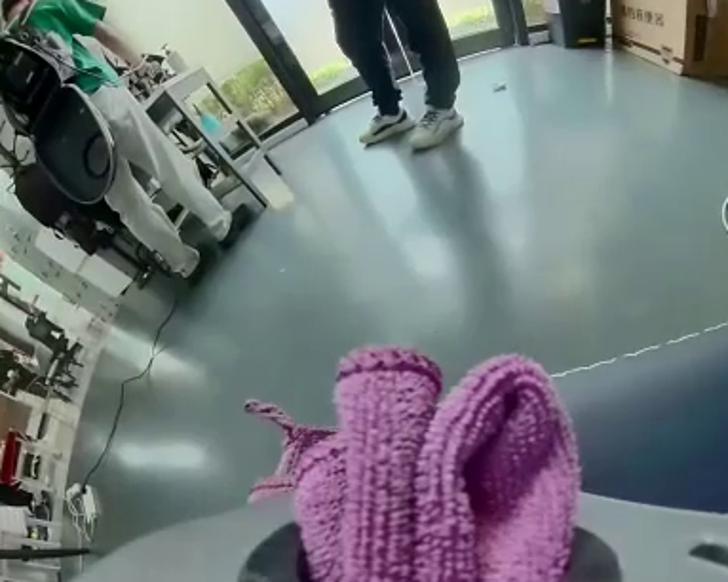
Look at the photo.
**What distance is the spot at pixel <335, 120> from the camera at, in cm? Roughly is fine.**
Approximately 196 centimeters.

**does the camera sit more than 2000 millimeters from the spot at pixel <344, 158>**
No.

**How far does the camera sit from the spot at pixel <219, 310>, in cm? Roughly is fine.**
Approximately 118 centimeters.

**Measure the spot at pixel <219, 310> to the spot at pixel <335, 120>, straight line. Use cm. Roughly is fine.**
Approximately 155 centimeters.

